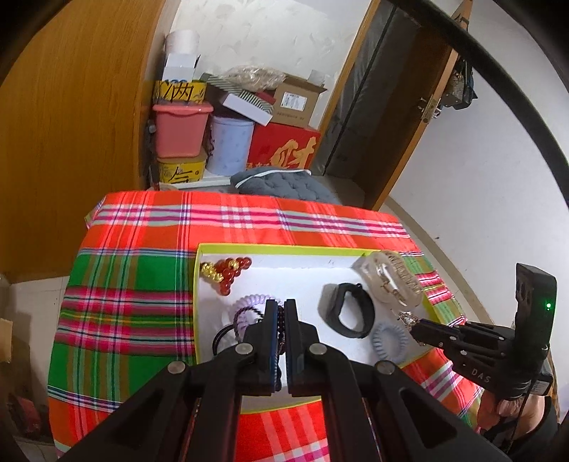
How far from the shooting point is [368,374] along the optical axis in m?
0.07

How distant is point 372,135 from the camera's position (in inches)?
68.43

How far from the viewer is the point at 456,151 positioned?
120.1 cm

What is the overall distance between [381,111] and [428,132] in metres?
0.47

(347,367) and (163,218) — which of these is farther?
(163,218)

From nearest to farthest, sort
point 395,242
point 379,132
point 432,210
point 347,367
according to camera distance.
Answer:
point 347,367
point 395,242
point 432,210
point 379,132

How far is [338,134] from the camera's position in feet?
5.28

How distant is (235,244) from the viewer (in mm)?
212

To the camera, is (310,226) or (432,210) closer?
(310,226)

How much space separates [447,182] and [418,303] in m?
1.75

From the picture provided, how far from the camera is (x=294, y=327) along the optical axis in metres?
0.09

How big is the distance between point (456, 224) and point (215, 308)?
187.8 centimetres

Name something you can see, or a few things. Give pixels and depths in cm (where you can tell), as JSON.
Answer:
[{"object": "dark beaded cord bracelet", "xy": [245, 314]}, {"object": "door", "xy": [409, 106]}, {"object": "grey cushion", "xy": [281, 181], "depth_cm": 85.4}, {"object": "black fitness band", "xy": [347, 312]}, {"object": "pale blue spiral tie", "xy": [389, 337]}, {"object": "small rhinestone hair clip", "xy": [407, 317], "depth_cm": 21.1}]

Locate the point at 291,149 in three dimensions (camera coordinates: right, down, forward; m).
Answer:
(0.047, -0.520, 1.063)

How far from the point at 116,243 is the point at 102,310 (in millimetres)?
88

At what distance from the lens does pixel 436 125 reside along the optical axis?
1289 millimetres

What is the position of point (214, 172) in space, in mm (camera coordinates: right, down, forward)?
(-298, -334, 893)

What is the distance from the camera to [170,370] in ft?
0.20
